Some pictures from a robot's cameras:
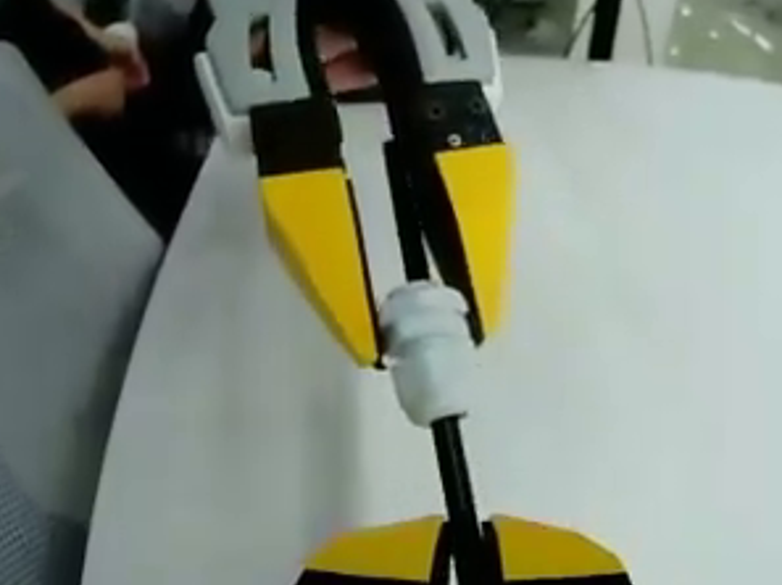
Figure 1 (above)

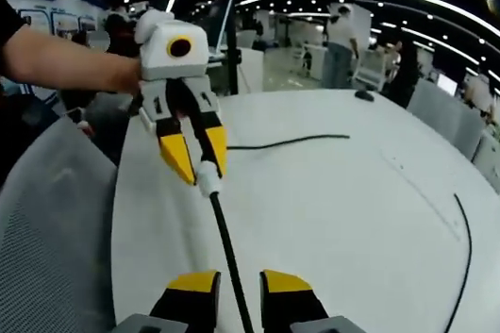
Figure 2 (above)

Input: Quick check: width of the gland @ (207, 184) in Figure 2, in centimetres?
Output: 2.0
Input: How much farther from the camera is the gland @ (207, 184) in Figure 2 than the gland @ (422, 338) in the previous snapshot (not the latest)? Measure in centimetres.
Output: 4.6
